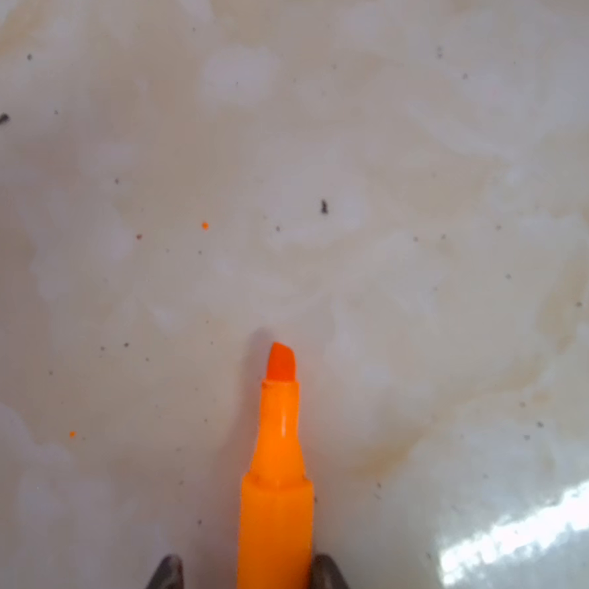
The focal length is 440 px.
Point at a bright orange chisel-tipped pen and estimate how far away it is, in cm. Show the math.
Position in the image: (274, 537)
Edges: (239, 534), (311, 536)
Span in the image = √((311 − 239)² + (536 − 534)²) = 72 px
Real span ≈ 1.5 cm
Depth = focal length × real span / span in the image = 440 × 1.5 / 72 = 9.2 cm
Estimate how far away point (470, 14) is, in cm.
9.2
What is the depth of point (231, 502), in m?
0.100
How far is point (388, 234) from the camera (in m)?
0.095
